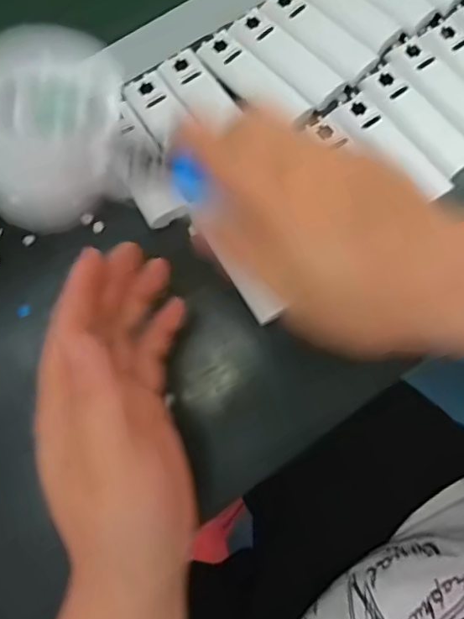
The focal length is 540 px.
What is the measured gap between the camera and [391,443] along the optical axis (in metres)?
0.584

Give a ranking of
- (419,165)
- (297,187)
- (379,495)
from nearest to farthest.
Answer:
(297,187) < (419,165) < (379,495)

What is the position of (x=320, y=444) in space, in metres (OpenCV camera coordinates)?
(0.089, 0.128, 0.580)

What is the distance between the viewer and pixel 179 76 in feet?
1.312

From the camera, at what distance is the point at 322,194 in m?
0.202

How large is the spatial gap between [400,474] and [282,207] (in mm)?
446

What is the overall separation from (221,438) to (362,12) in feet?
1.182

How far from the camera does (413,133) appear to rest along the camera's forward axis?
1.279 ft

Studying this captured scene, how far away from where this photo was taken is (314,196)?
7.99 inches

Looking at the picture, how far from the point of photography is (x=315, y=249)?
0.209 metres

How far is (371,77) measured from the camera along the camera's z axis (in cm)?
39.7

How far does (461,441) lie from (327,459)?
14.1 centimetres

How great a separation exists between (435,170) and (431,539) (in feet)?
0.871

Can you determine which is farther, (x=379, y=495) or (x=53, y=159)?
(x=379, y=495)

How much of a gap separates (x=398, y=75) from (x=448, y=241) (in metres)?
0.227

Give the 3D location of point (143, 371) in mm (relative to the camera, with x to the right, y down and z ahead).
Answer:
(-49, 31, 313)

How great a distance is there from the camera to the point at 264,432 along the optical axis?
1.502 feet

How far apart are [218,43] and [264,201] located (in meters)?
0.254

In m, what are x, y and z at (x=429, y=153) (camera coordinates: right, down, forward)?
(0.148, -0.117, 0.387)

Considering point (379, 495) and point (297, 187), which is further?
point (379, 495)

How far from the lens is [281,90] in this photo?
0.392m

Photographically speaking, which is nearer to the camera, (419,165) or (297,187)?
(297,187)

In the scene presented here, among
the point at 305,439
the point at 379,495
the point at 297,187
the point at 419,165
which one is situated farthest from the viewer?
the point at 379,495
